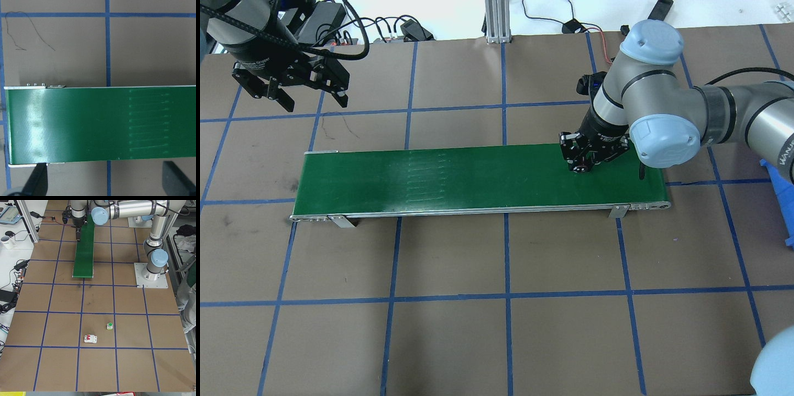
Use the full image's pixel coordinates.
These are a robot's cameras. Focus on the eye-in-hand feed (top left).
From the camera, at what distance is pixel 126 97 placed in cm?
38.3

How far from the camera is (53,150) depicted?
37.4cm

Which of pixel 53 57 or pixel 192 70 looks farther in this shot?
pixel 192 70

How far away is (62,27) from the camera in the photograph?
1.387 feet

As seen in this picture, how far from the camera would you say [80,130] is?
0.378 meters

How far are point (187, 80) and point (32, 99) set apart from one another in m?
0.360

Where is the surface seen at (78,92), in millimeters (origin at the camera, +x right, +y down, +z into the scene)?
(-38, -11, 371)

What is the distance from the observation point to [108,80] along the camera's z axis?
44.4cm

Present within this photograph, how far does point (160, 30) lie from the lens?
0.446 m

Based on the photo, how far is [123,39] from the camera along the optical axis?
0.439 metres

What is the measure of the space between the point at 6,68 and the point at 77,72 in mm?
162

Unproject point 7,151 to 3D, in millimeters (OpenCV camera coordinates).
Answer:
(-212, 126, 435)

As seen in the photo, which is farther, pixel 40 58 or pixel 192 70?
pixel 192 70

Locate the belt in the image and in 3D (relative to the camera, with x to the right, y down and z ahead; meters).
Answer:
(99,122), at (0.004, 0.050, 0.381)

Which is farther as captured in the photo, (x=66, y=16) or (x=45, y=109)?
(x=66, y=16)

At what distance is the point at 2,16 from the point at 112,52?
25.8 centimetres

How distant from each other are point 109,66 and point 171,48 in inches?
5.97

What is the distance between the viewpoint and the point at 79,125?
1.236 ft
